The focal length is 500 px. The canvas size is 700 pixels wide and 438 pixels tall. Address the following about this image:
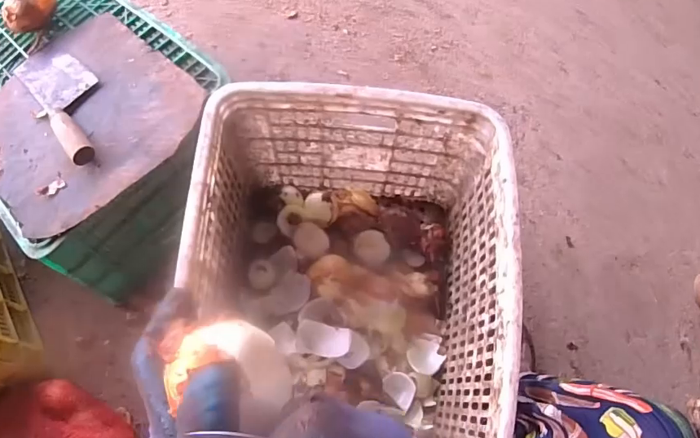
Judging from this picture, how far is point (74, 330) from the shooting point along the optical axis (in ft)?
2.61

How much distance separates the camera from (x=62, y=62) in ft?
2.01

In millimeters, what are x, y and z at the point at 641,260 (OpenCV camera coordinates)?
(574, 45, 860)

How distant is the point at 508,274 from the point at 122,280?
0.57m

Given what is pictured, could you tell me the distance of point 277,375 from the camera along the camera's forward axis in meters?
0.27

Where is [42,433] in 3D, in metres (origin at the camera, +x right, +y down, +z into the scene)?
(-0.457, 0.312, 0.600)

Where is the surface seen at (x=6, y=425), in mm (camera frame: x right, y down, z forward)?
(-516, 299, 582)

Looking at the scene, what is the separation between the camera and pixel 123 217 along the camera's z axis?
0.61 metres

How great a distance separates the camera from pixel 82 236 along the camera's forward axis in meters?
0.56

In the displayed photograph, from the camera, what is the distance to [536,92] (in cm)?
97.3

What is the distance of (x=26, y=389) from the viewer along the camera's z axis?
60.5cm

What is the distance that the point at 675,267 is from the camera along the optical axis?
86.3cm

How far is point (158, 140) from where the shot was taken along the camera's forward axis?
0.57 meters
